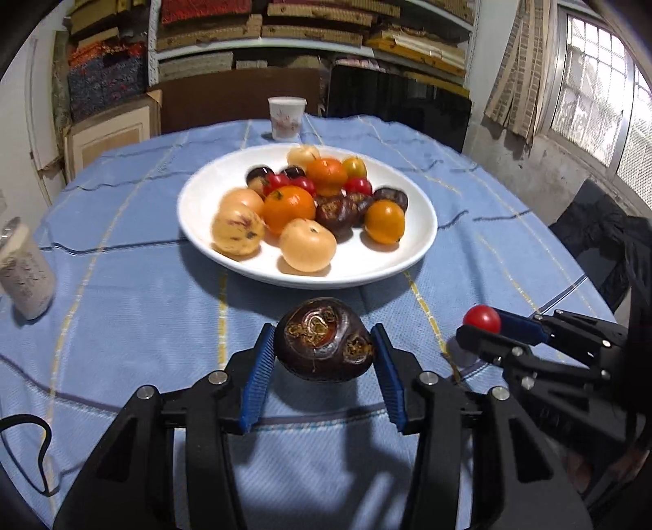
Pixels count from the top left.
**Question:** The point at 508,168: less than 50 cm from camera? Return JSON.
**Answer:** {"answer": false}

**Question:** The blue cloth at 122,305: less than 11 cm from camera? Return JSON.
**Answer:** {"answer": false}

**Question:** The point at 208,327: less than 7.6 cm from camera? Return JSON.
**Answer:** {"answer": false}

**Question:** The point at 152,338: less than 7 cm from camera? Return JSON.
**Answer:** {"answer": false}

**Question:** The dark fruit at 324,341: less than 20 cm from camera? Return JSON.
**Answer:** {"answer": true}

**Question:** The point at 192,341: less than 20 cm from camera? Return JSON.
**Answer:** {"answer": true}

